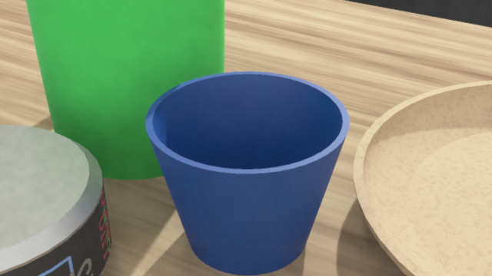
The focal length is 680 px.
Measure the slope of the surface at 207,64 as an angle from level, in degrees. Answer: 88°
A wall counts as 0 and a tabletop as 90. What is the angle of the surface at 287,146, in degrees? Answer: 13°
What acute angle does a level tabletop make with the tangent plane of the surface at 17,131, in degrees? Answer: 0°
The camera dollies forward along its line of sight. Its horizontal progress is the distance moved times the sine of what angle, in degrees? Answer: 58°
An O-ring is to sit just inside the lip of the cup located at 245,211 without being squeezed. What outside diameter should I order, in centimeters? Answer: 6.3 cm
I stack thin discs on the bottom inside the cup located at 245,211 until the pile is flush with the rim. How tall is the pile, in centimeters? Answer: 4.4 cm
